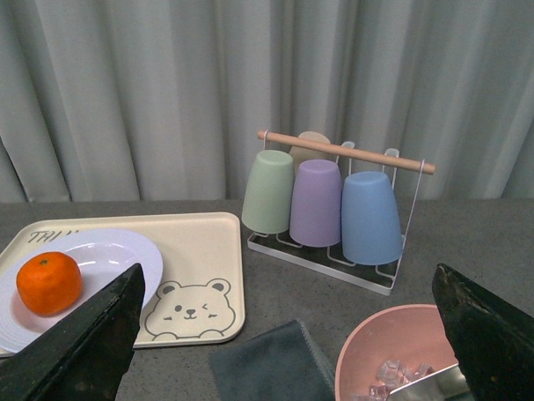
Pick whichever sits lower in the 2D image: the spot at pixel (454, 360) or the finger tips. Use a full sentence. In the 2D image, the spot at pixel (454, 360) appears lower than the finger tips.
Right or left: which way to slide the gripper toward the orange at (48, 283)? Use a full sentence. The side of the gripper that the orange at (48, 283) is on is the left.
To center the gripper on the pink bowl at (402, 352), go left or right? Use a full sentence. To line up with the pink bowl at (402, 352), the gripper must shift right.
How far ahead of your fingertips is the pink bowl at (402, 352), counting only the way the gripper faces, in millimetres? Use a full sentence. The fingertips would come level with the pink bowl at (402, 352) after a forward move of 153 mm.
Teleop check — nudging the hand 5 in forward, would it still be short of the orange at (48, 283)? Yes.
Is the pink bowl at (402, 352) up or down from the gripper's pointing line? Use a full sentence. In the gripper frame, pointing straight at the pink bowl at (402, 352) requires the gripper to move down.
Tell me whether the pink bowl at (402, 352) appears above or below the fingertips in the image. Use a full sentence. The pink bowl at (402, 352) appears below the fingertips in the image.
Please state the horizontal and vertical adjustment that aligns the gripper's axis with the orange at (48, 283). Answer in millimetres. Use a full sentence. To center the orange at (48, 283) on the tool axis, the gripper moves 263 mm to the left and 243 mm down.
